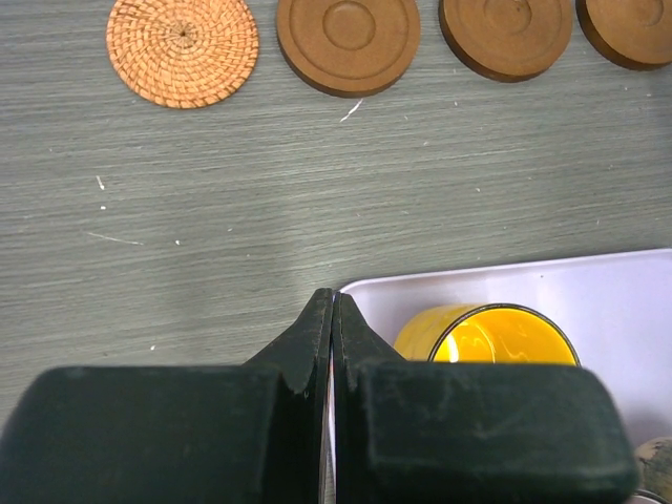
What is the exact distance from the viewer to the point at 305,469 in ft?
0.209

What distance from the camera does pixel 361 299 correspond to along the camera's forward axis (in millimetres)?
290

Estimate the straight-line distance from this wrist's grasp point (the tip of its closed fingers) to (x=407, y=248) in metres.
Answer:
0.165

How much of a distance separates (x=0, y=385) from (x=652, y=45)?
54.9 cm

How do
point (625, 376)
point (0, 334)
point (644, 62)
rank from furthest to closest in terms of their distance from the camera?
point (644, 62) > point (625, 376) > point (0, 334)

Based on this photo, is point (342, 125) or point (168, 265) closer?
point (168, 265)

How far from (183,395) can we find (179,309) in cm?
26.5

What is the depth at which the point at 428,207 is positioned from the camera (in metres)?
0.309

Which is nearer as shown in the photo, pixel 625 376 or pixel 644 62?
pixel 625 376

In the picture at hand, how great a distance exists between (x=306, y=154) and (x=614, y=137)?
10.07 inches

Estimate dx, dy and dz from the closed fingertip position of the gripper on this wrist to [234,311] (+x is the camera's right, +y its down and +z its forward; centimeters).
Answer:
(-6.8, 2.3, 13.3)

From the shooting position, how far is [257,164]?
11.65 inches

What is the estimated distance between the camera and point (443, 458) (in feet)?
0.098

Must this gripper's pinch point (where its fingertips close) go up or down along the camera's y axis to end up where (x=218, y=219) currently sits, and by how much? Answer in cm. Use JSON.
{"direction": "up", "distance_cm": 4.1}

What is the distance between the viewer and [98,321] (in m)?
0.271

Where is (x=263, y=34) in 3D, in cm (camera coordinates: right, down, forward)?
(-5.5, -16.5, 30.7)

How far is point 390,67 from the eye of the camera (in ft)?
1.002

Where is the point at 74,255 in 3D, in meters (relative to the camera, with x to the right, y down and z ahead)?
(-0.176, 0.001, 0.273)

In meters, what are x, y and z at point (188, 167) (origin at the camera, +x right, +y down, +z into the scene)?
(-0.104, -0.061, 0.289)

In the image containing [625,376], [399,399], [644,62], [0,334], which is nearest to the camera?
[399,399]

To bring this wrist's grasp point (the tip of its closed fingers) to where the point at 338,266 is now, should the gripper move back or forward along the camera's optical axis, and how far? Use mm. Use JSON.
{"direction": "forward", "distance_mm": 146}

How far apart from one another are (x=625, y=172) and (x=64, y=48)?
43.9 cm

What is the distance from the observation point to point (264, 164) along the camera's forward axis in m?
0.296

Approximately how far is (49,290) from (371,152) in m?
0.241

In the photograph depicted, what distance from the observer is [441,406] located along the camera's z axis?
0.032 metres

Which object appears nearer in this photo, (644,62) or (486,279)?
(486,279)

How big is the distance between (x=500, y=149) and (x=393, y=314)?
15.6 cm
